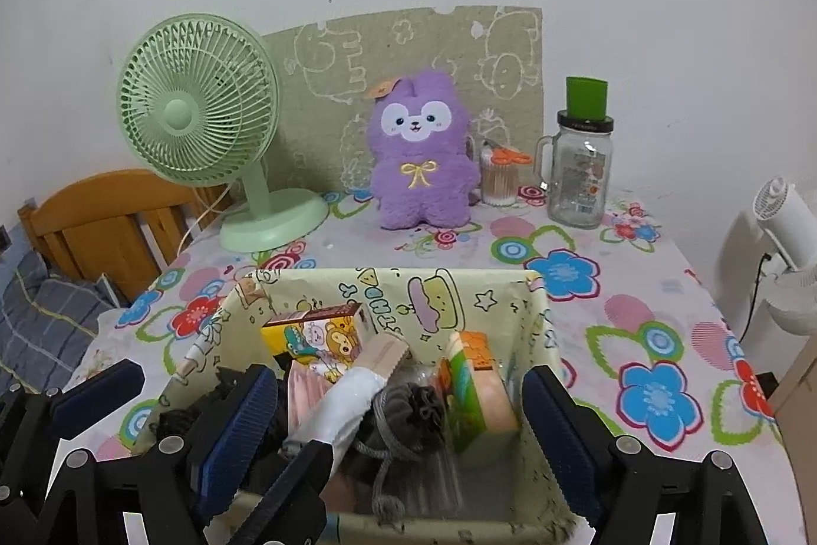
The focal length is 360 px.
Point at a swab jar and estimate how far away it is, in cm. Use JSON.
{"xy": [498, 179], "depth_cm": 47.0}
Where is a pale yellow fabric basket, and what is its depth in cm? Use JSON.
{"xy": [401, 282], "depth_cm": 22.0}
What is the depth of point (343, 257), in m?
0.429
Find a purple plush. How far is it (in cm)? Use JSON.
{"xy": [422, 152], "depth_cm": 42.6}
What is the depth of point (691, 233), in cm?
53.2
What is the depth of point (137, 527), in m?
0.166
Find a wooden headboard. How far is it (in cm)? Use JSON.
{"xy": [106, 217], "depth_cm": 66.7}
